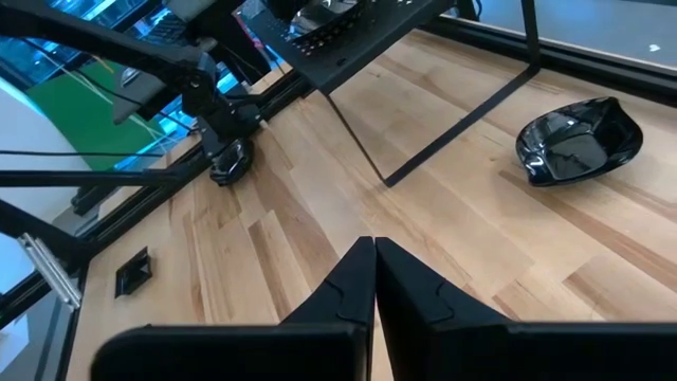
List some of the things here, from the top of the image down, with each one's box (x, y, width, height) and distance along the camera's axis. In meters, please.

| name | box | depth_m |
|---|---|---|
| black metal rack | [242, 0, 299, 187] | 0.313 |
| black glossy bowl | [516, 97, 127, 89] | 0.299 |
| small black plastic tray | [115, 248, 37, 49] | 0.515 |

